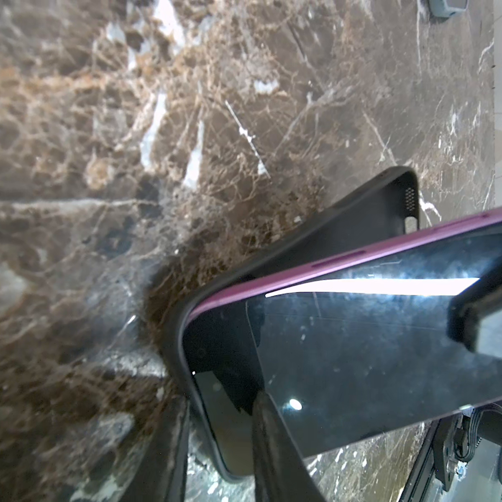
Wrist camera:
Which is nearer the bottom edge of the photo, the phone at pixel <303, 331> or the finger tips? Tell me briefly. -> The finger tips are closer to the bottom edge than the phone at pixel <303, 331>.
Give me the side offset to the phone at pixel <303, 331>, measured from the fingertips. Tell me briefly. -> Close to 28 mm right.
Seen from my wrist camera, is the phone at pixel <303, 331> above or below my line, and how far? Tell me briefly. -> 25 mm up.
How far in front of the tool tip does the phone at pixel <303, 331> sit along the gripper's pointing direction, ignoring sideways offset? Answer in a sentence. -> It's 8 mm.
